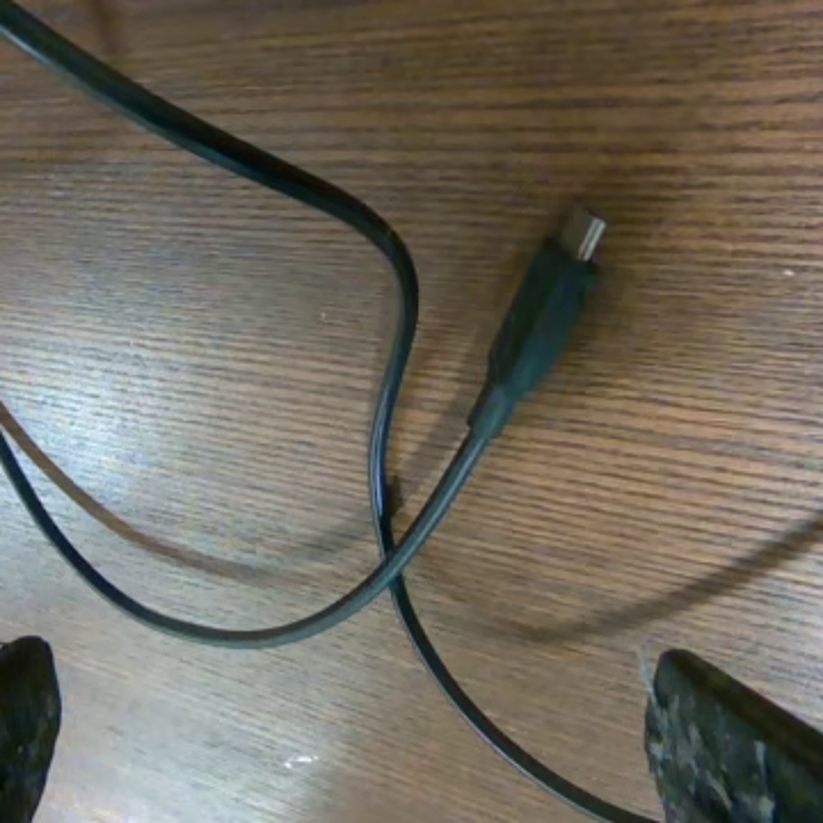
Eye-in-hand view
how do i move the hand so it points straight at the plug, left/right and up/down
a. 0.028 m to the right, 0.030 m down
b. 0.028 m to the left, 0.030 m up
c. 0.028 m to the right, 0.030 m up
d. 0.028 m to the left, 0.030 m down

c

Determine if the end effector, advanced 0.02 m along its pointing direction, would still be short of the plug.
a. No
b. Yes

b

